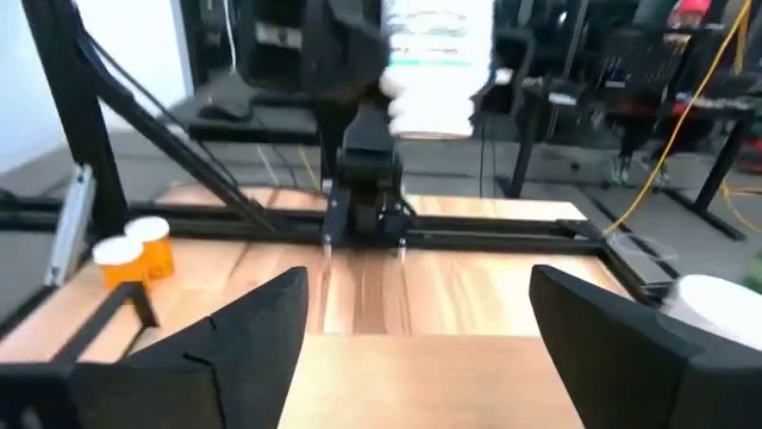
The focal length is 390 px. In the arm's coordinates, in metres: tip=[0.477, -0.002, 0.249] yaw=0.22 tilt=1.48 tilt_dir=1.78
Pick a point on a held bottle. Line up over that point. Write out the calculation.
Held bottle: pixel (435, 60)
Spot straight below the gripper: below the image
Gap right in the image ≈ 0.010 m
Gap up in the image ≈ 0.140 m
Image right, in the arm's axes = (cos(yaw), sin(yaw)) = (cos(0.22), sin(0.22)) = (0.976, 0.218)
Image up, in the arm's axes = (-sin(yaw), cos(yaw)) = (-0.218, 0.976)
Move = gap right · image right + gap up · image up = 0.010 · (0.976, 0.218) + 0.140 · (-0.218, 0.976) = (-0.021, 0.139) m
New position = tip + move = (0.477, -0.002) + (-0.021, 0.139) = (0.456, 0.137) m
Length of the move = √((-0.021)² + 0.139²) = 0.141 m
Lined up before the move (within 0.02 m)? 0.141 ≥ 0.02, so no
